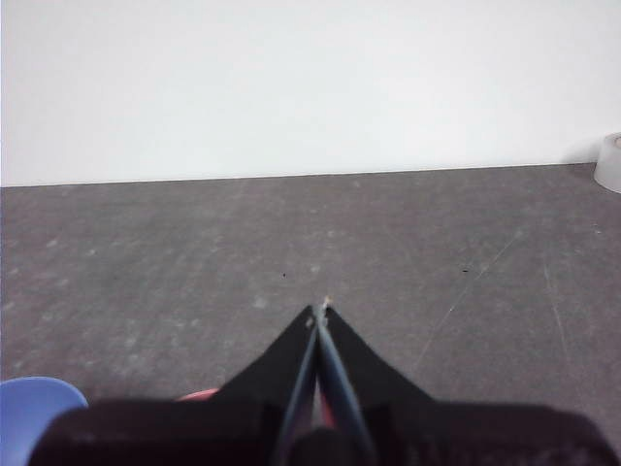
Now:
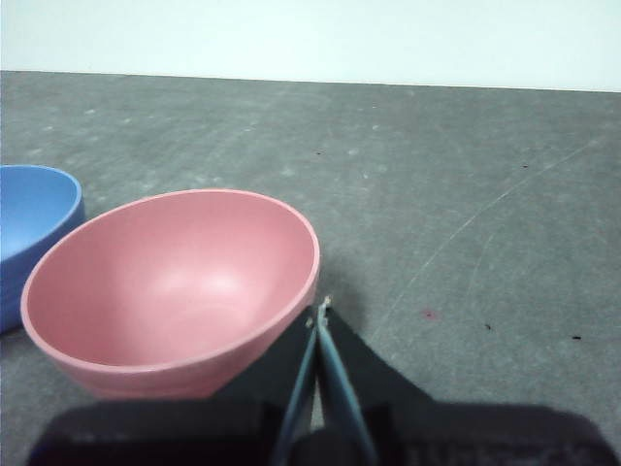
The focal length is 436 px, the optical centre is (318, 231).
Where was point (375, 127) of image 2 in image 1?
[330, 234]
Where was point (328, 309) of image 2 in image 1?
on the gripper
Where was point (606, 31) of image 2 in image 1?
[518, 116]
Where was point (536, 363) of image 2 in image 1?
out of view
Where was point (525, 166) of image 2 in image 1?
[465, 270]
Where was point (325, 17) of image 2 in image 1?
[269, 122]
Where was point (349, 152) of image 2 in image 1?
[312, 270]
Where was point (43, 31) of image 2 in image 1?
out of view
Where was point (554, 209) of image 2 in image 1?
[494, 321]
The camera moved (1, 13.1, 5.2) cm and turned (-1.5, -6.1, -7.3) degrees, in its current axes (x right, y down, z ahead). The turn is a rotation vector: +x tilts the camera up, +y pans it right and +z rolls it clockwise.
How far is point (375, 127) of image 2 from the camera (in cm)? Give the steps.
Match in image 1: (330, 234)
Lens distortion: small
Corrected for the turn = (330, 234) rotated by (1.5, 6.1, 7.3) degrees = (377, 227)
Disparity in y = 227 - 127 = 100 px
Pixels from centre = 227 - 231 = -4 px
Depth = (focal length × move down - pixels from centre × move ahead) / disparity = (436 × 13.1 - (-4) × 5.2) / 100 = (5711.6 - (-20.8)) / 100 = 5732.4 / 100 = 57.3 cm
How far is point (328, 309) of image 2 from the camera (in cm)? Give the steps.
Match in image 1: it moves with the camera, so can't triangulate
Depth ≈ 12.6 cm
